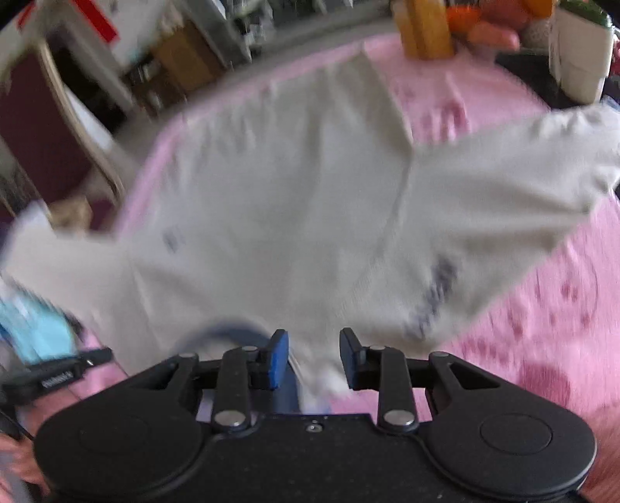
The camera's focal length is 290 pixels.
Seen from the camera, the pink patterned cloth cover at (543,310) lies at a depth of 15.7 centimeters.
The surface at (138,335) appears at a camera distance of 29.5 centimeters.
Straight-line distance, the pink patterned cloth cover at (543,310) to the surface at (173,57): 248.0 centimeters.
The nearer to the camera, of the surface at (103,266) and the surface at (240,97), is the surface at (103,266).
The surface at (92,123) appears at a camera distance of 239.1 centimeters.
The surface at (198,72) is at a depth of 172.0 centimeters.
